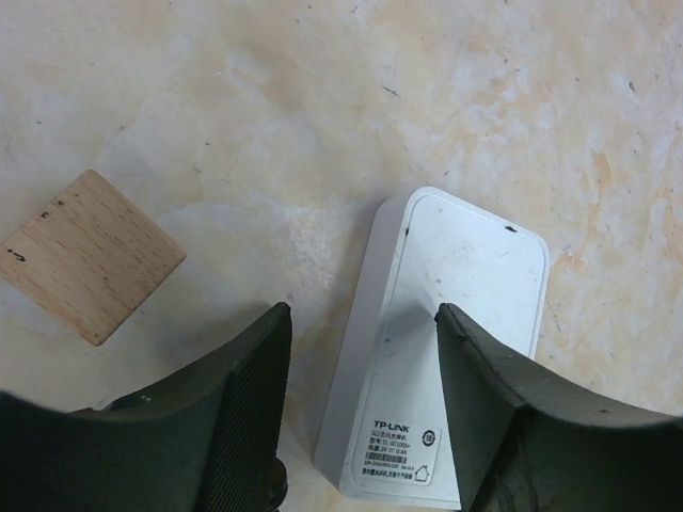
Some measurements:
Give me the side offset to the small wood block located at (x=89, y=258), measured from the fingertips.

62 millimetres left

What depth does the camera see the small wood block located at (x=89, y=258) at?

104 millimetres

